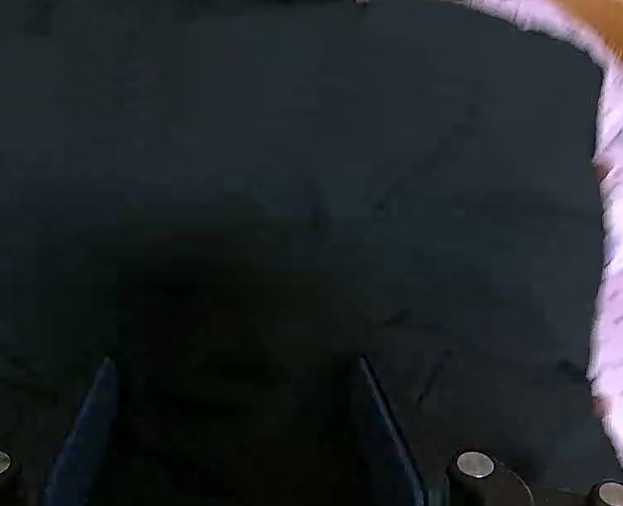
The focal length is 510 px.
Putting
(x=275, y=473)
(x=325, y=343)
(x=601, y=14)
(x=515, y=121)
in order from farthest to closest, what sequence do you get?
(x=601, y=14) → (x=515, y=121) → (x=325, y=343) → (x=275, y=473)

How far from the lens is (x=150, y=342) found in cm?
12.1

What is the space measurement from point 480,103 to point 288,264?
0.106 metres

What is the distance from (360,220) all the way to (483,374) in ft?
0.188

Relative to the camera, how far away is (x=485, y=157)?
172mm

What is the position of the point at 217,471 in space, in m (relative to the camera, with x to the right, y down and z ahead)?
(-0.020, 0.050, 0.108)

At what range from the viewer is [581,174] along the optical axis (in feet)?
0.589

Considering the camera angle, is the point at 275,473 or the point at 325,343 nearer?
the point at 275,473

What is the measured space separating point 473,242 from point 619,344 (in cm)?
8.5

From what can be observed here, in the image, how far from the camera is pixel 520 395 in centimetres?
12.7

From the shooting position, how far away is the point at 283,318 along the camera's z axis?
0.131 m

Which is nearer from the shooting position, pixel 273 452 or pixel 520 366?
pixel 273 452

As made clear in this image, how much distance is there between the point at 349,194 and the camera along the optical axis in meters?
0.156

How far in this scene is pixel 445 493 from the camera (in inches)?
2.98

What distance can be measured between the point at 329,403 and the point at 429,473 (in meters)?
0.045

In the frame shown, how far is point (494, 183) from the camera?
16.7 centimetres

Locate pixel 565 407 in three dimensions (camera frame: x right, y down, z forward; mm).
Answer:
(72, 43, 127)

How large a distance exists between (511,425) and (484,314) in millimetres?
33

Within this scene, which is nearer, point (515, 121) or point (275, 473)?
point (275, 473)

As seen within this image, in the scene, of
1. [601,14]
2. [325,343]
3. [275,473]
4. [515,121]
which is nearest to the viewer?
[275,473]

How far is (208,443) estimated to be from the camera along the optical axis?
0.363 feet

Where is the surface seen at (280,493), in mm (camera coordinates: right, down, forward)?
(-5, 54, 107)

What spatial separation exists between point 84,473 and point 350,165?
0.118 metres
